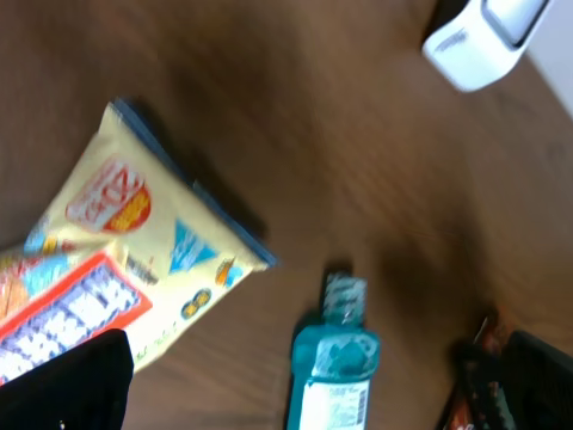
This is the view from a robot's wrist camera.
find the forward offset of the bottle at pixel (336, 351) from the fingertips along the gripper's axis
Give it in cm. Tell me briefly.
Roughly 14.8 cm ahead of the tips.
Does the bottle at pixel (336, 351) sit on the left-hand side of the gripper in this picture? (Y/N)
N.
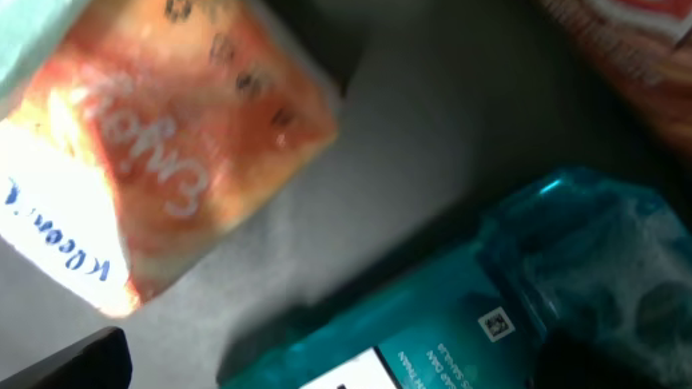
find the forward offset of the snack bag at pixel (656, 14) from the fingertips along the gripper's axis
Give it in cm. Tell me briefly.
Roughly 1.5 cm ahead of the tips.
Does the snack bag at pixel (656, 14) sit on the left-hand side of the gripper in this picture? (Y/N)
N.
